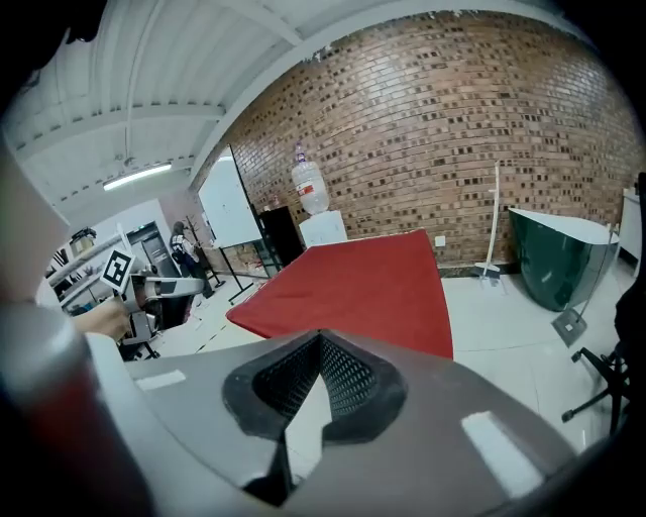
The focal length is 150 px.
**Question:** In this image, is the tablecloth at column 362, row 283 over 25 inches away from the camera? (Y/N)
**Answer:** N.

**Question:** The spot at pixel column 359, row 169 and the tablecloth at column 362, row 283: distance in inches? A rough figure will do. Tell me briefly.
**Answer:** roughly 47 inches

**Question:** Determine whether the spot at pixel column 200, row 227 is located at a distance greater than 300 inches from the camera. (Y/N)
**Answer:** N.

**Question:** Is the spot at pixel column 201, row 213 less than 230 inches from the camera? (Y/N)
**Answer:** Y.

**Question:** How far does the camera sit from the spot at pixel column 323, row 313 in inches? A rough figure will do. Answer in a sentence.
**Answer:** The depth is 14 inches.

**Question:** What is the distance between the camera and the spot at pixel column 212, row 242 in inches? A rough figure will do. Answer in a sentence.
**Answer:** The depth is 74 inches.

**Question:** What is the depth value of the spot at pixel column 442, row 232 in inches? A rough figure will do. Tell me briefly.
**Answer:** Looks like 44 inches.

